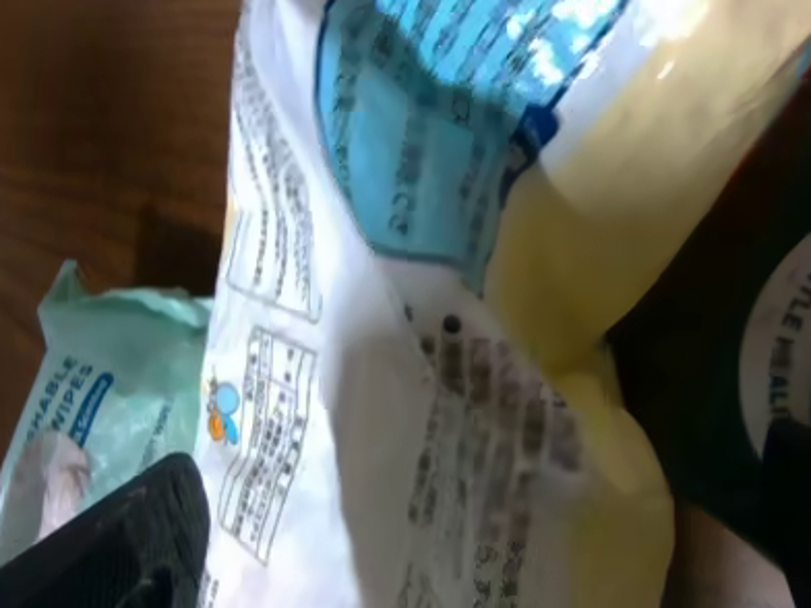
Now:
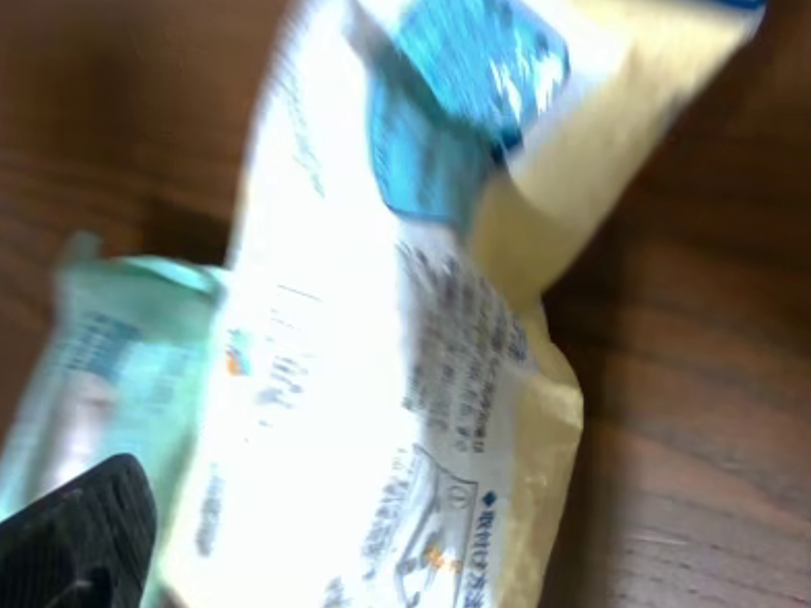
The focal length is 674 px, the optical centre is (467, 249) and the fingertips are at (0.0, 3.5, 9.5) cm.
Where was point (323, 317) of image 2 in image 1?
[307, 374]
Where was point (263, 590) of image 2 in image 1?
out of view
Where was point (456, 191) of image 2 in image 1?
[455, 205]
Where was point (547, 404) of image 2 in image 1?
[614, 529]
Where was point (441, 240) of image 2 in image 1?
[435, 288]
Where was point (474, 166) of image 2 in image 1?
[486, 162]
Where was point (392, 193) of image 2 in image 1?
[359, 217]
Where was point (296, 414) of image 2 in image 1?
[283, 501]
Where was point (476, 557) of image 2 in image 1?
out of view
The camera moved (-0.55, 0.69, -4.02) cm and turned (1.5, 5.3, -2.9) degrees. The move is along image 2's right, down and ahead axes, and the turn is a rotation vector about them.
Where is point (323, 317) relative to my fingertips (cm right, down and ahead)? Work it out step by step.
In image 1: (307, 374)
Lens distortion: small
With the camera's turn undone = (307, 374) rotated by (-1.5, -5.3, 2.9) degrees = (232, 386)
Parallax in x = 232 − 323 = -91 px
Pixels from centre = 232 − 467 = -235 px
Depth = (focal length × move right − pixels from centre × move ahead) / parallax = (674 × (-0.55) − (-235) × (-4.02)) / (-91) = (-370.7 − 944.7) / (-91) = -1315.4 / (-91) = 14.5 cm
Right of the camera = (x − centre x) × depth / focal length = (323 − 467) × 14.5 / 674 = -3.1 cm
Down from the camera = (y − centre y) × depth / focal length = (317 − 249) × 14.5 / 674 = 1.5 cm
Offset = (right, down, depth) − fingertips = (-3.1, 1.5, 14.5) − (0.0, 3.5, 9.5) = (-3.1, -2.0, 5.0) cm
Between the fingers? no
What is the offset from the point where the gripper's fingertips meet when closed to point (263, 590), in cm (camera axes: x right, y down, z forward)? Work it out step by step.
In image 1: out of view, so can't triangulate
Estimated depth ≈ 13.6 cm
Right of the camera = (x − centre x) × depth / focal length = (263 − 467) × 13.6 / 674 = -4.1 cm
Down from the camera = (y − centre y) × depth / focal length = (590 − 249) × 13.6 / 674 = 6.9 cm
Offset = (right, down, depth) − fingertips = (-4.1, 6.9, 13.6) − (0.0, 3.5, 9.5) = (-4.1, 3.4, 4.1) cm
Between the fingers? no
